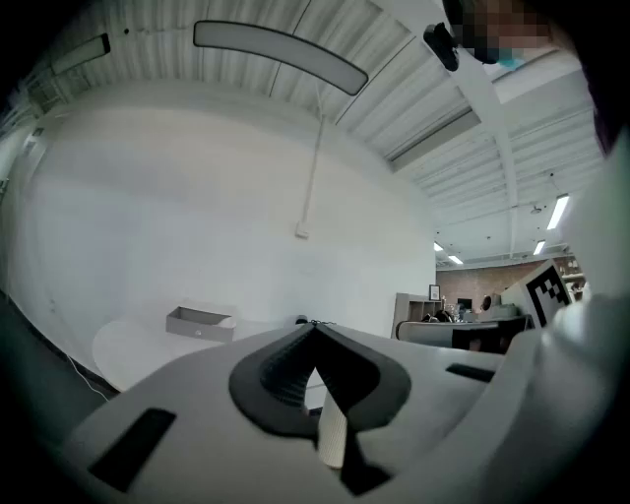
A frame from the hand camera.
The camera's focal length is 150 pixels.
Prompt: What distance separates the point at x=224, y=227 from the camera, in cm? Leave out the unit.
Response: 74.8

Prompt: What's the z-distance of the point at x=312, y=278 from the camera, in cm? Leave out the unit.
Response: 93.3

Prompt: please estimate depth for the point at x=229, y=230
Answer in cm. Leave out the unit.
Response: 75.9

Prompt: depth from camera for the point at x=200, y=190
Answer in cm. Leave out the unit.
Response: 70.2

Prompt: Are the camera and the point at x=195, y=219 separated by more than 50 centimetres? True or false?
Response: True

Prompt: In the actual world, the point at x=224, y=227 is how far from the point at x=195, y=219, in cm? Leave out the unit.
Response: 17.8

